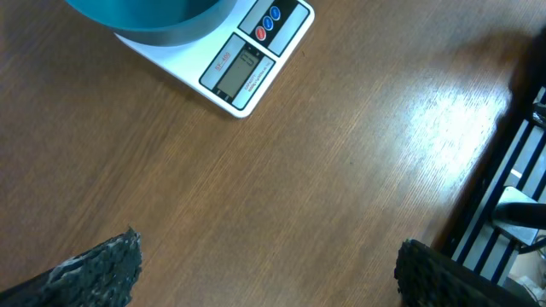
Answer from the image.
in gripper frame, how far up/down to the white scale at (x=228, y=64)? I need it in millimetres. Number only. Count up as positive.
28
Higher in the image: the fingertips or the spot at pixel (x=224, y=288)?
the fingertips
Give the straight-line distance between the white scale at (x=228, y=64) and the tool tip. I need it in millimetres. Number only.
243
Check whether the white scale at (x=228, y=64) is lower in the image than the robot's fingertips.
no
